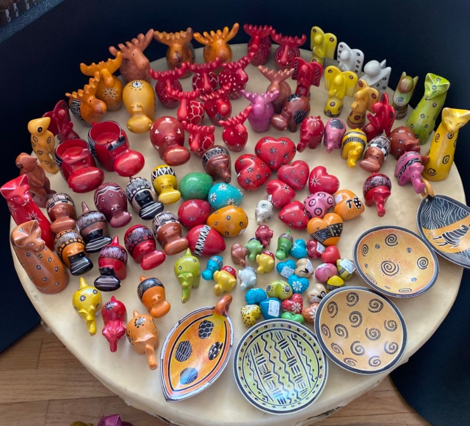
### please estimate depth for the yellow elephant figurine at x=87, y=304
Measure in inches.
approximately 31.8 inches

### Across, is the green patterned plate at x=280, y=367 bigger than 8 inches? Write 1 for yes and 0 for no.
0

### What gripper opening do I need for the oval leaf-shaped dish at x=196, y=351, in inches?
approximately 2.9 inches

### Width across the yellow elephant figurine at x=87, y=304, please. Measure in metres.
approximately 0.031 metres

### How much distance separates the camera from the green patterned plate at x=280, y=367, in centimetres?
approximately 81.3 centimetres

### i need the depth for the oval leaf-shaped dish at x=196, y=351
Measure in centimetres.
approximately 81.7 centimetres

